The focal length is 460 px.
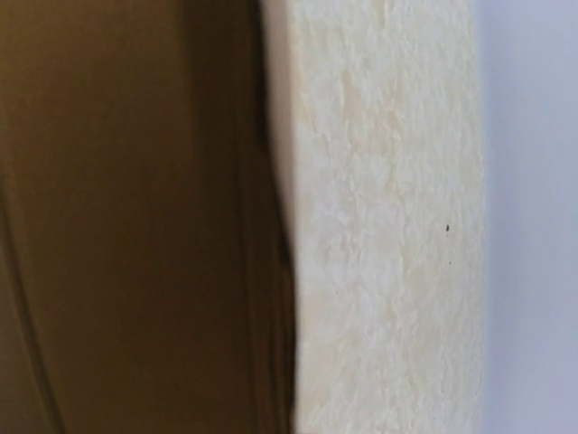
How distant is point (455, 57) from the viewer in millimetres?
430

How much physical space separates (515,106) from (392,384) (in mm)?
348

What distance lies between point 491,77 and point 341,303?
1.202 ft

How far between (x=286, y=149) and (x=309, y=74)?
4.9 cm

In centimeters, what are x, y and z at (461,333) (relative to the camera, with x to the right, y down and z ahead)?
(19.5, 12.8, 48.3)

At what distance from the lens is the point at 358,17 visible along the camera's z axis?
294 mm

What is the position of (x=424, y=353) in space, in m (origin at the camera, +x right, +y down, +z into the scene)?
(0.131, 0.128, 0.411)

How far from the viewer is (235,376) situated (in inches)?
8.98

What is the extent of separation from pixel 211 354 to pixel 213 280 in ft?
0.119

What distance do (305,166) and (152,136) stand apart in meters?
0.101

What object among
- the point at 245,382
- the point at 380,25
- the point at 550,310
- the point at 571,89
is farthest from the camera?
the point at 550,310

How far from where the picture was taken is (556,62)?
0.453 meters

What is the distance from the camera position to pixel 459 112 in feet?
1.441

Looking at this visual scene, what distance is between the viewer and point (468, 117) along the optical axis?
1.513 ft

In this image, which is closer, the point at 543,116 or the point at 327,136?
the point at 327,136

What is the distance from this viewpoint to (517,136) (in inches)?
19.81

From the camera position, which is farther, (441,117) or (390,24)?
(441,117)

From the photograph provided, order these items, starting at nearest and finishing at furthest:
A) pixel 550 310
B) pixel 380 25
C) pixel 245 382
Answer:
pixel 245 382 → pixel 380 25 → pixel 550 310

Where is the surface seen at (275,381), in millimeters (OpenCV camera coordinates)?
(-5, 93, 255)

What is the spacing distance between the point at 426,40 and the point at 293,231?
23.3 centimetres

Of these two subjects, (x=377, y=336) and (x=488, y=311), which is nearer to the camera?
(x=377, y=336)

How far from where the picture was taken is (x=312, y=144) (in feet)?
0.867

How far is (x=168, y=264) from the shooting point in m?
0.196
